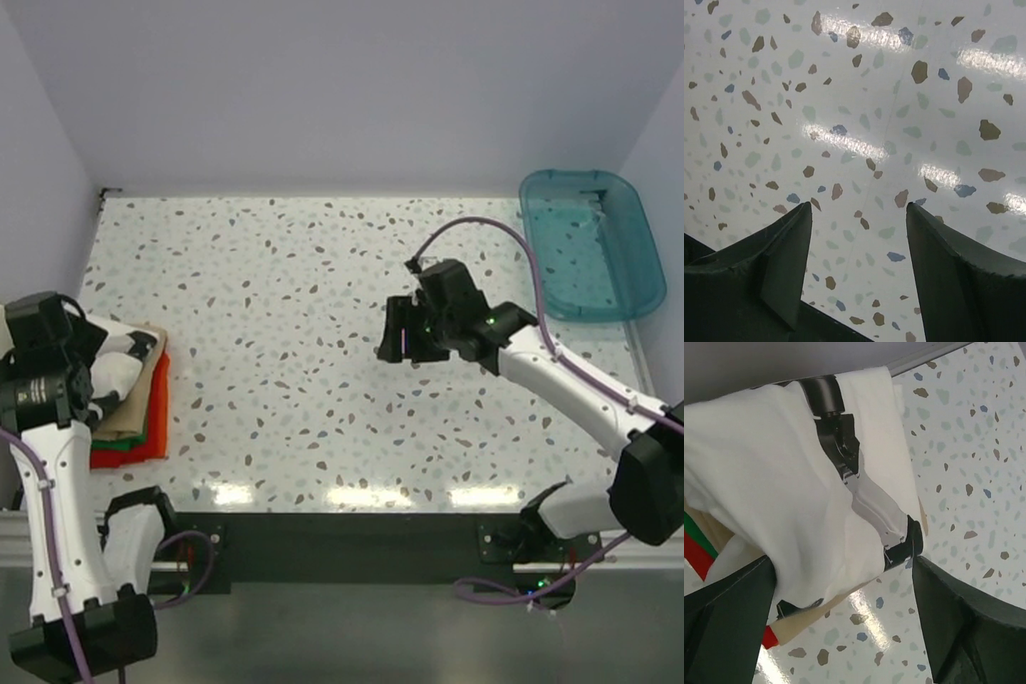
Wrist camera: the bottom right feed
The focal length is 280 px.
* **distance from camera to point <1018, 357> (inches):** 19.8
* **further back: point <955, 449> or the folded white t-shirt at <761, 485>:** point <955, 449>
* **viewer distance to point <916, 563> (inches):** 5.5
